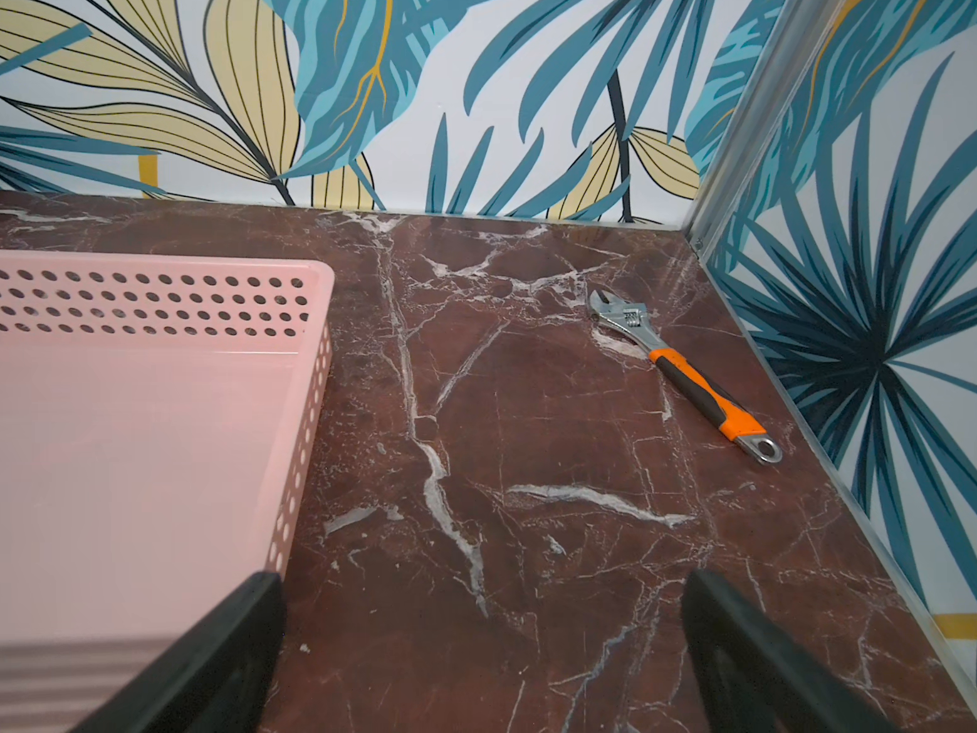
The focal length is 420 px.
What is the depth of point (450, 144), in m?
0.49
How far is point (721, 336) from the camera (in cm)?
41.9
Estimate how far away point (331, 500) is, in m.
0.28
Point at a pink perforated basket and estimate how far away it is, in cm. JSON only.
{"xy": [106, 389], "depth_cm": 31.0}
